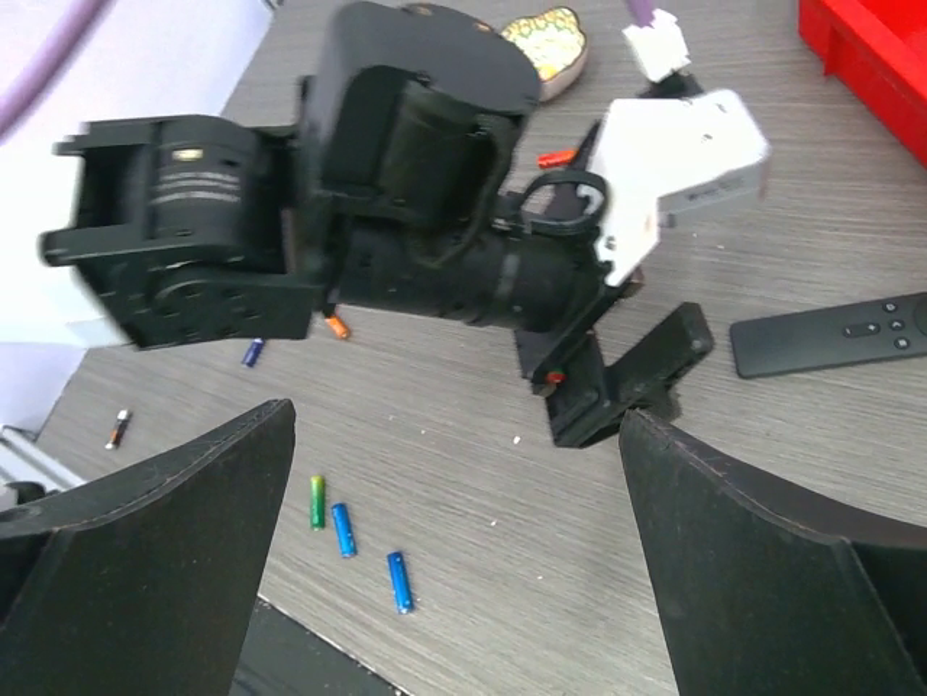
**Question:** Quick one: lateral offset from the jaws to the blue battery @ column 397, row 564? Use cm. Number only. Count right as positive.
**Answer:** -5

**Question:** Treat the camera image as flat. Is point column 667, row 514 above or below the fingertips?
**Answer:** Below.

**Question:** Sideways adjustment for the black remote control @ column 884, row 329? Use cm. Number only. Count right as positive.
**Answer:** 26

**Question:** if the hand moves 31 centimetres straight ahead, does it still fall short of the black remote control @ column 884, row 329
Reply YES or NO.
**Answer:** NO.

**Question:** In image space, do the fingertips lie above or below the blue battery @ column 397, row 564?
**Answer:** Above.

